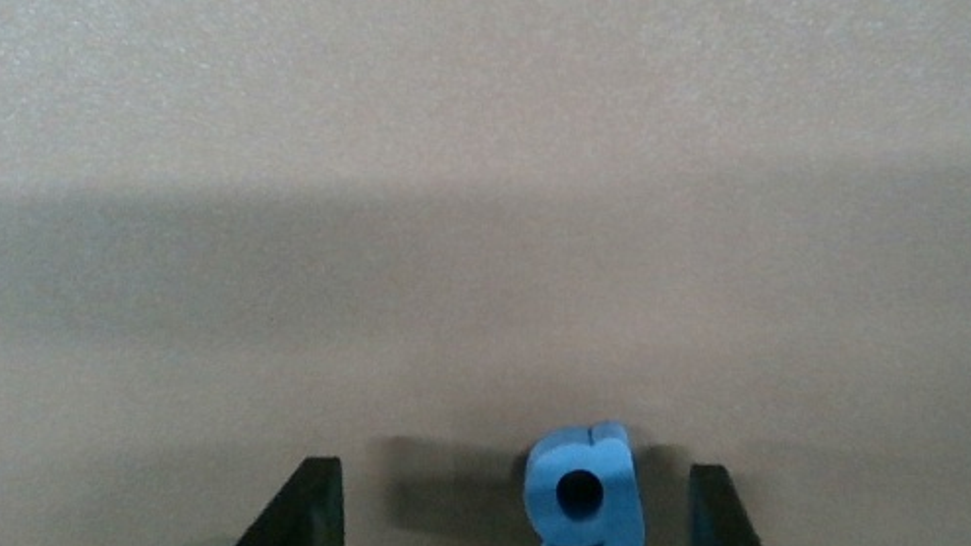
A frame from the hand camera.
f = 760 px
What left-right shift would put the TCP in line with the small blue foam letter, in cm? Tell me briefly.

Measured left/right from the fingertips, the small blue foam letter sits 1.5 cm right.

